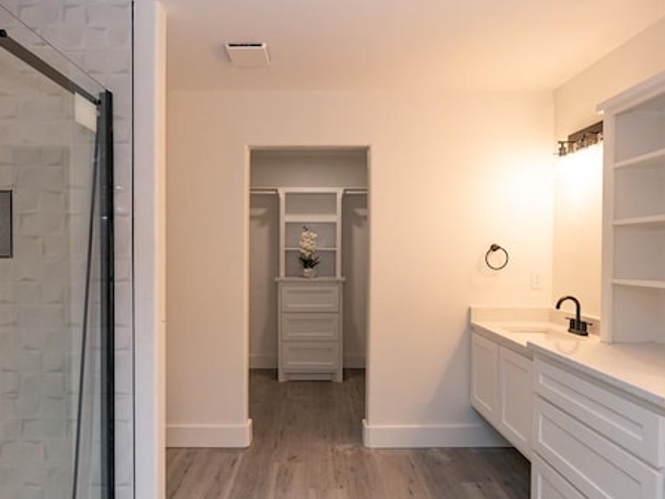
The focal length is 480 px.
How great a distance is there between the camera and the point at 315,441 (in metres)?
3.41

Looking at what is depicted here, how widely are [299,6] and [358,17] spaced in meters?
0.29

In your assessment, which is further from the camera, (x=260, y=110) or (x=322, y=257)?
(x=322, y=257)

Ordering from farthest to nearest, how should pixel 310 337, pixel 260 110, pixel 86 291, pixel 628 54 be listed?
pixel 310 337
pixel 260 110
pixel 628 54
pixel 86 291

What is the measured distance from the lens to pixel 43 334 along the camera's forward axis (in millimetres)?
1985

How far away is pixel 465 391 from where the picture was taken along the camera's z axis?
10.9ft

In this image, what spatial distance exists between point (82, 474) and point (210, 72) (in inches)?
88.7

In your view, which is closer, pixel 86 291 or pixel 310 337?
pixel 86 291

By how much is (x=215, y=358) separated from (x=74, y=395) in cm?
127

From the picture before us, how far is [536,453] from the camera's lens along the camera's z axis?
7.35 feet

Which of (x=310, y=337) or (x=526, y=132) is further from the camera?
(x=310, y=337)

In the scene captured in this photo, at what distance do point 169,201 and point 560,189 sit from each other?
2.63 meters

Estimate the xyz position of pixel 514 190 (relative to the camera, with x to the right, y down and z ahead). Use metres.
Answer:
(1.24, -0.40, 3.35)

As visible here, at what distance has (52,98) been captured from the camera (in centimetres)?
196

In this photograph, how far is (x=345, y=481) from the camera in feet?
9.18

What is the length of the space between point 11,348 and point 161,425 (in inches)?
28.1

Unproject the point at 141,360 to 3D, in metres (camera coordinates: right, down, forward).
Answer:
(-0.86, 0.50, 2.11)

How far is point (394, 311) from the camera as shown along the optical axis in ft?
10.9

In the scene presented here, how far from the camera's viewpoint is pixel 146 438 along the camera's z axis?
6.87ft

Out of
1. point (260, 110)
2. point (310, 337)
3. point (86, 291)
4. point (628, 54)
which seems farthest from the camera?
point (310, 337)

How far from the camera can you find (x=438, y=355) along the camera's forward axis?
3.33 m

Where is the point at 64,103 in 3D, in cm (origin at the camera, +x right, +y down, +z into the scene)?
(-112, -61, 197)

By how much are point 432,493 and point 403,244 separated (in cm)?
154
